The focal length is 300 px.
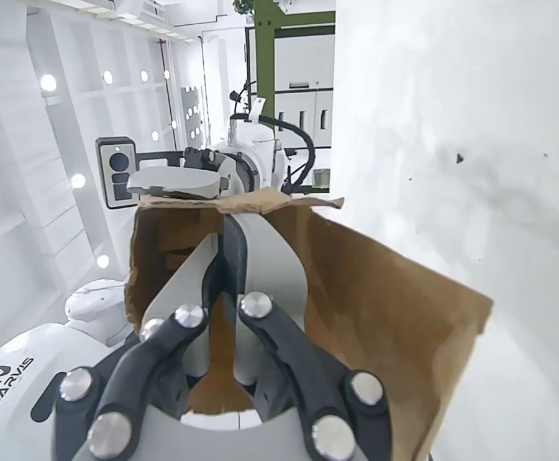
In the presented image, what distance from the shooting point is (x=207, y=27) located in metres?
5.951

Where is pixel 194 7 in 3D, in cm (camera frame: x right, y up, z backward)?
(-172.0, 457.0, -568.1)

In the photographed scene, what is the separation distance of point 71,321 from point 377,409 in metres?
0.632

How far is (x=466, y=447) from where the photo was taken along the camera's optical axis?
23.2 cm

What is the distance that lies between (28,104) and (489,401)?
543.6 cm

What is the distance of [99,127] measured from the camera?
15.592 feet

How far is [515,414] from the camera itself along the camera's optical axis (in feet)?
0.604

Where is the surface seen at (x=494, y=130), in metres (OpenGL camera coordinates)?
(0.133, 0.062, -0.195)

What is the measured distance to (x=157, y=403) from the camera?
0.216 ft

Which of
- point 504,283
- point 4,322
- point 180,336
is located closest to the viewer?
point 180,336

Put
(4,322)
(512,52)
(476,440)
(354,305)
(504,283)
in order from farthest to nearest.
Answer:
(4,322)
(476,440)
(504,283)
(512,52)
(354,305)

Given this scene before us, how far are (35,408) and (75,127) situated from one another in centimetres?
519.0

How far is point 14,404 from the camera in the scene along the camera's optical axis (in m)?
0.306

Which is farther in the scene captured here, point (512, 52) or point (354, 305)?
point (512, 52)

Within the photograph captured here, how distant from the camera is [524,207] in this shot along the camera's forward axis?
17.5 cm

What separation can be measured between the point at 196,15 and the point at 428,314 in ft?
24.436

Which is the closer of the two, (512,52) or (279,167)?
(512,52)

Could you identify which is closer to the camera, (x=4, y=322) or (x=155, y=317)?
(x=155, y=317)

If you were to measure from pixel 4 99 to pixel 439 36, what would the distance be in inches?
202.56

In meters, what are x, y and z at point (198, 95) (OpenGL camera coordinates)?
(-1.874, 3.115, -6.594)

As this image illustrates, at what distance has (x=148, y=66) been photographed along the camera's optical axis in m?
6.017

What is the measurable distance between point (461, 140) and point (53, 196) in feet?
17.231

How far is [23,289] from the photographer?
12.437 feet
